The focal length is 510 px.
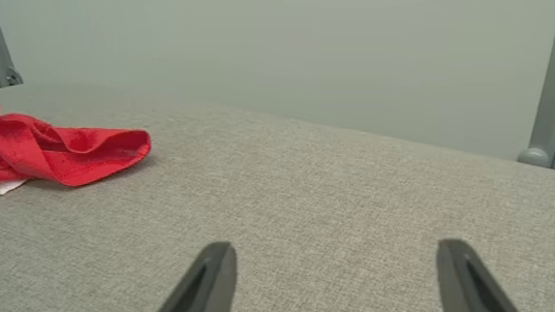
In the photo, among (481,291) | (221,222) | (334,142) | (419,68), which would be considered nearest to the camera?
(481,291)

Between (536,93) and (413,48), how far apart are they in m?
0.15

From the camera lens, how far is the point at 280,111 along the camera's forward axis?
0.74 metres

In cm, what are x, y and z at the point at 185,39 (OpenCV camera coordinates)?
(-12.7, -16.2, 74.8)

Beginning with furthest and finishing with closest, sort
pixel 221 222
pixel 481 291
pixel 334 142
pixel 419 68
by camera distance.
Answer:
pixel 419 68, pixel 334 142, pixel 221 222, pixel 481 291

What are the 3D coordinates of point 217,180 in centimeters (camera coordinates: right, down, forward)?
(-3.9, 1.6, 34.0)

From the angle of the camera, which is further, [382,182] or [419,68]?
[419,68]

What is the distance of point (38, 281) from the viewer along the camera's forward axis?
258mm

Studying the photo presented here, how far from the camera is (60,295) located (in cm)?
24.9

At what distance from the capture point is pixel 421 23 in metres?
0.60

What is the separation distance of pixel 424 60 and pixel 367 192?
350 millimetres

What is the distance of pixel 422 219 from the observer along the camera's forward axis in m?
0.28

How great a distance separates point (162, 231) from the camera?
29.1 centimetres

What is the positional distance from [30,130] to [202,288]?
0.971 ft

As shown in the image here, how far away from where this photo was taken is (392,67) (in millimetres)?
638

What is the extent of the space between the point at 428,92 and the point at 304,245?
41.9cm

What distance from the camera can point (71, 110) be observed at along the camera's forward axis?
0.48 meters

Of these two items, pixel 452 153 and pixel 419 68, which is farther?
pixel 419 68

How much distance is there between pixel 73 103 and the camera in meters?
0.49

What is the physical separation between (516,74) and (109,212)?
479 mm

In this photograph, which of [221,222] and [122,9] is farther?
[122,9]

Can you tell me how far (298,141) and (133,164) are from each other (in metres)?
0.12

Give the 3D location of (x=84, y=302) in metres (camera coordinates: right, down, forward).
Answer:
(-0.092, 0.070, 0.244)
